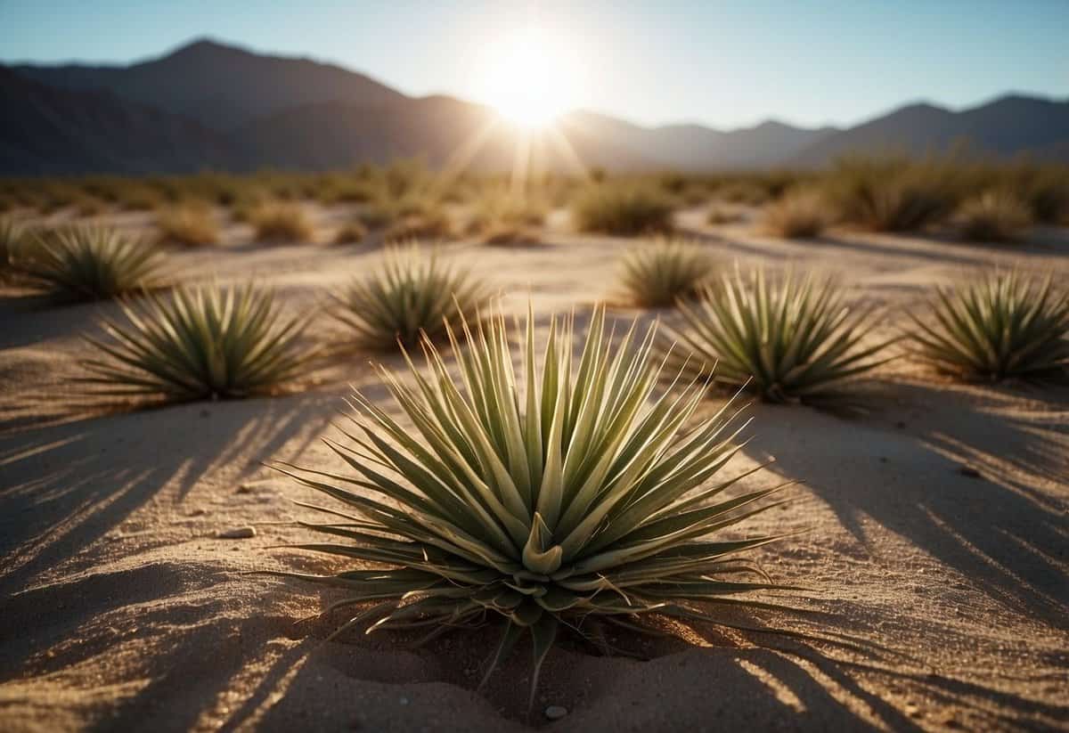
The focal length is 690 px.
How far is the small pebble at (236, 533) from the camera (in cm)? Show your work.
Endpoints: (215, 535), (257, 531)
True size ≈ 19.1 cm
Size in pixels = sqrt((257 - 215)^2 + (535 - 531)^2) = 42 px
Depth = focal length * true size / size in pixels = 690 * 19.1 / 42 = 313.8 cm
